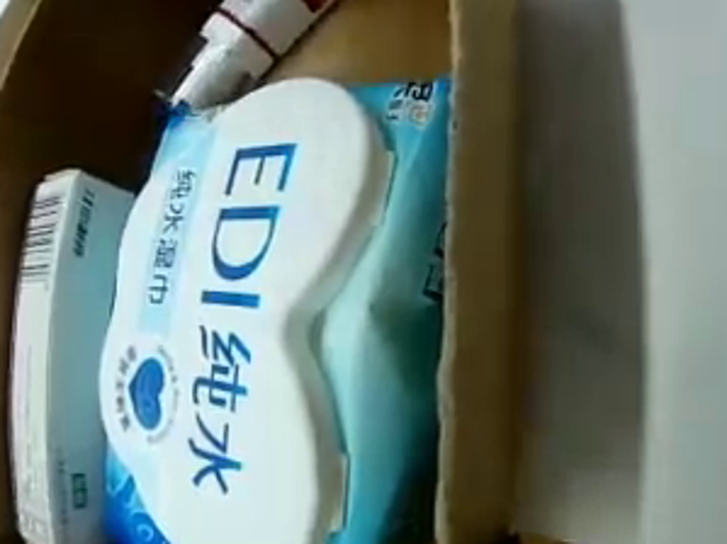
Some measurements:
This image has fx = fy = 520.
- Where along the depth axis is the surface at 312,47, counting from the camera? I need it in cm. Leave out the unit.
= 18.7
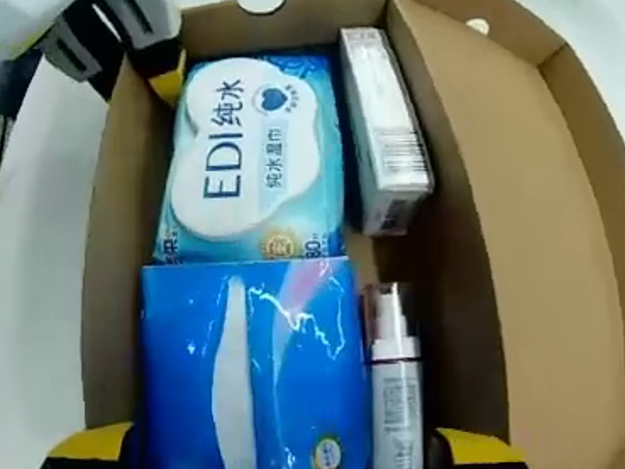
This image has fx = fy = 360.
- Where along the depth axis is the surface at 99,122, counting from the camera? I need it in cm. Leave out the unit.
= 24.9
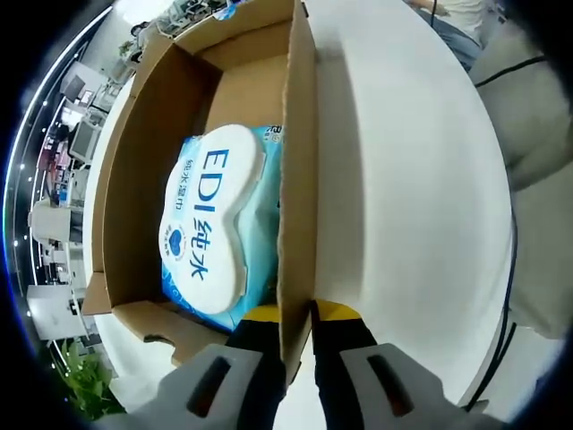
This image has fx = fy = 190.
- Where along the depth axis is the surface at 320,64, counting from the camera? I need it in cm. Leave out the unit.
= 15.0
